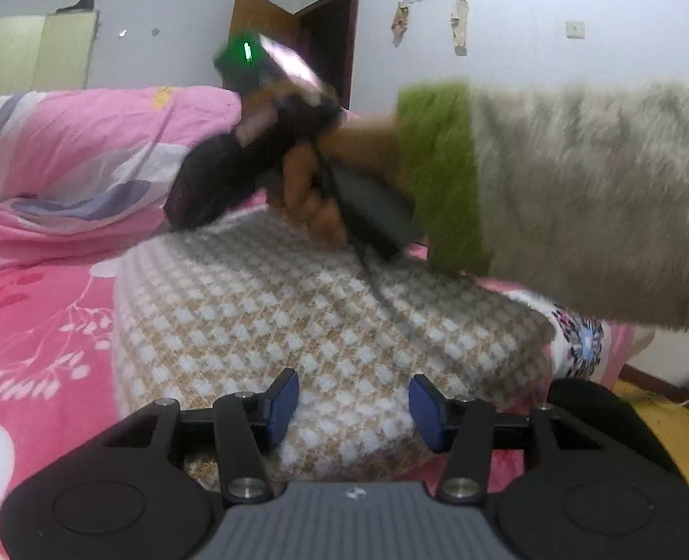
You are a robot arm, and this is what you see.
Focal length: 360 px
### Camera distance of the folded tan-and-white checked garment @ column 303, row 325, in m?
I'd say 0.160 m.

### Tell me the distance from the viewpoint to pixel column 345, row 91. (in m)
Approximately 2.218 m.

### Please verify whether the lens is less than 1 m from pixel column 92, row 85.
Nope

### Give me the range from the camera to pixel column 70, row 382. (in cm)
It's roughly 17.1 cm from the lens.

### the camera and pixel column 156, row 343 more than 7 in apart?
Nope

